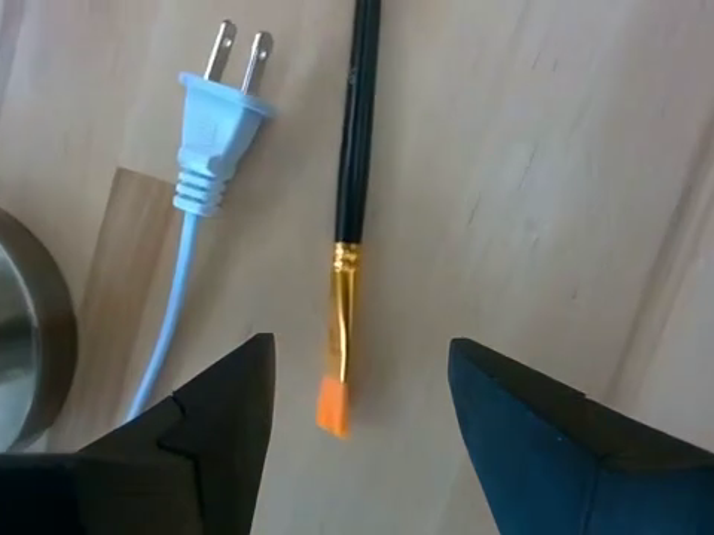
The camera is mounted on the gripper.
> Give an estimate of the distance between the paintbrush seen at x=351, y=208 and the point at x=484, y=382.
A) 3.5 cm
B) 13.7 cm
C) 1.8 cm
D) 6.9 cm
D)
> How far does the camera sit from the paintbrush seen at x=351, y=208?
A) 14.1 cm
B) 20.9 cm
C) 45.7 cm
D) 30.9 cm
A)
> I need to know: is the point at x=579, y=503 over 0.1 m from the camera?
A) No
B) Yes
A)
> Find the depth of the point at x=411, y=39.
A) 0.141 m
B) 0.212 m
A)
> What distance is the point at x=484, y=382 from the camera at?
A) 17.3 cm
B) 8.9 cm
B)
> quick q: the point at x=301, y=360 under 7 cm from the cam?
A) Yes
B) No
B)
